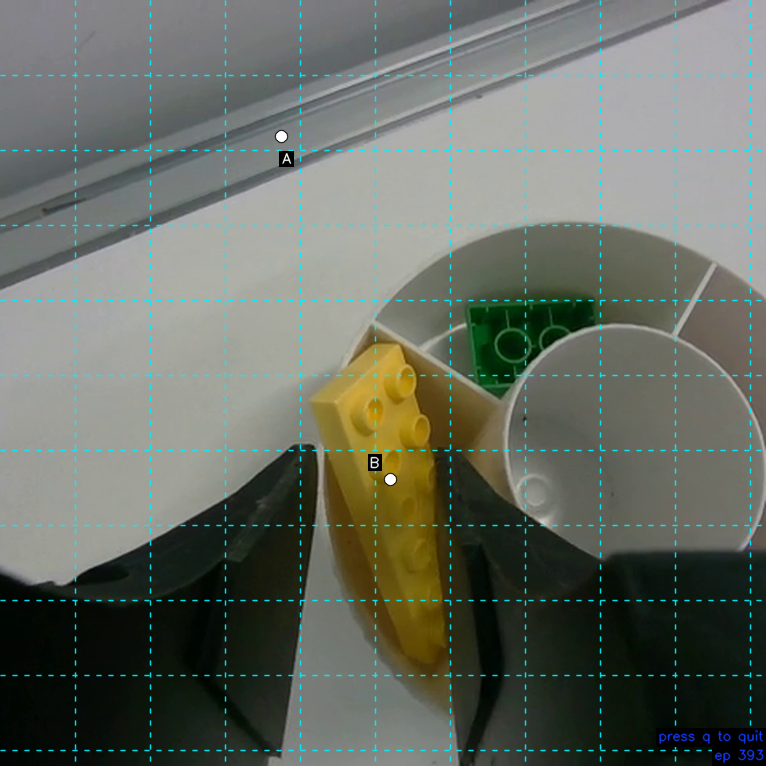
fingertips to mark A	0.225 m
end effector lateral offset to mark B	0.004 m right
